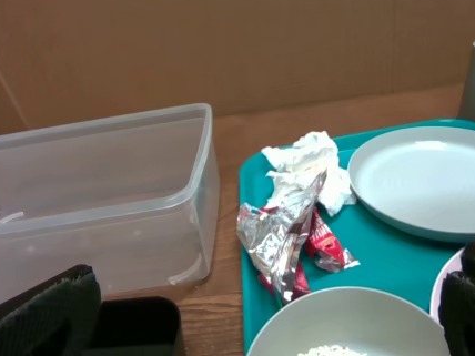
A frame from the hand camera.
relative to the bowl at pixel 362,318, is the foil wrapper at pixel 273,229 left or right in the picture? Left.
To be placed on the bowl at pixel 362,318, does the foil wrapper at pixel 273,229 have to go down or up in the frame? Down.
